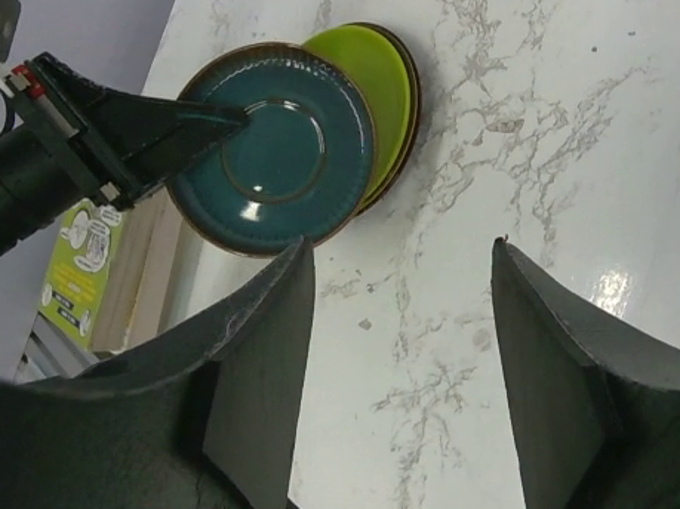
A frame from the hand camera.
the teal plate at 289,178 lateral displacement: Left 77 millimetres.
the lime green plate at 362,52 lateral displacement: Left 33 millimetres.
